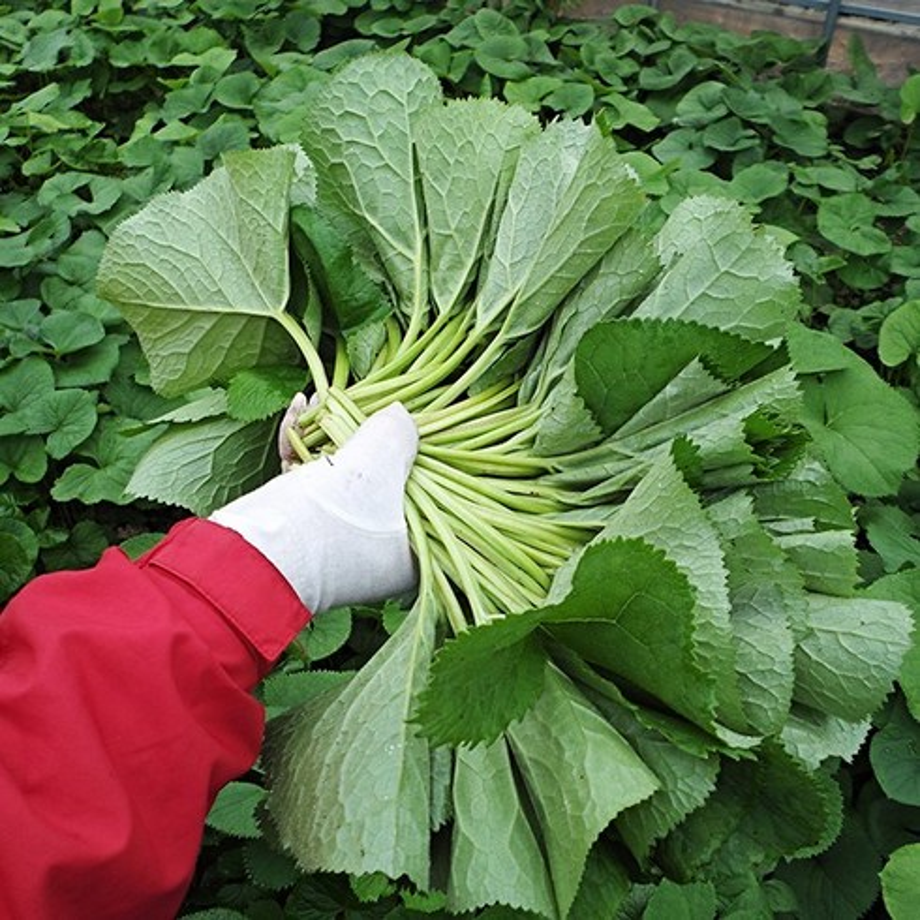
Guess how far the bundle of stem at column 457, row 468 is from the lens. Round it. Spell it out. Forty inches.
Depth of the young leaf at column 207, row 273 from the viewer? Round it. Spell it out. Forty-one inches.
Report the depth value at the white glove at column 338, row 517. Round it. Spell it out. Thirty-eight inches.
